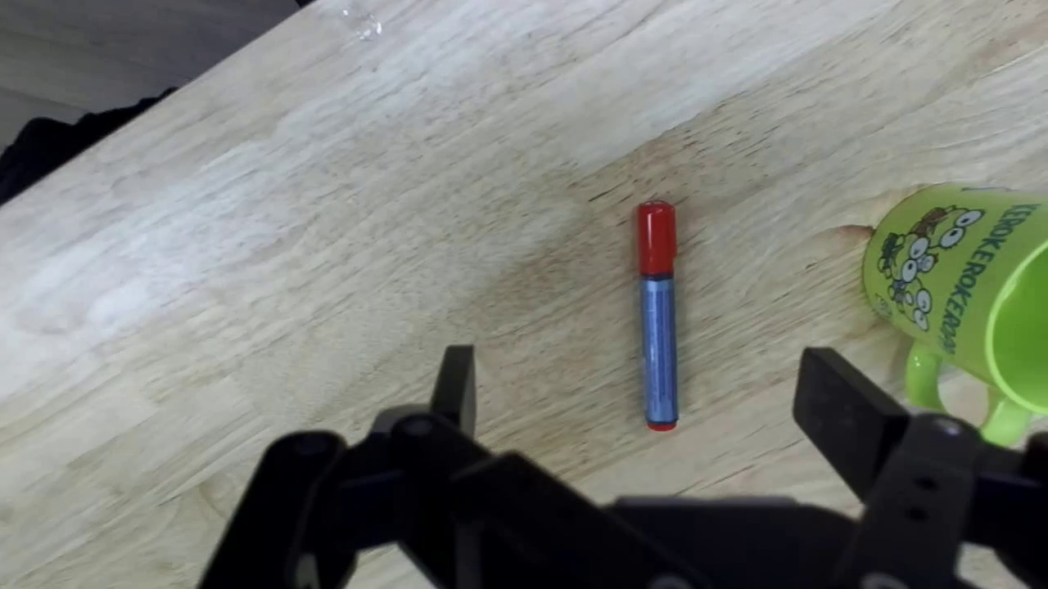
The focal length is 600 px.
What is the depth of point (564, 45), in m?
0.294
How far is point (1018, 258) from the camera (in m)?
0.230
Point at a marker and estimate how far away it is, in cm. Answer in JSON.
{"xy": [657, 218], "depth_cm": 30.4}
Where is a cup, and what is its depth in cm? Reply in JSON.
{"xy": [955, 260], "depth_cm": 25.8}
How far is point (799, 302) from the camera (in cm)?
33.2
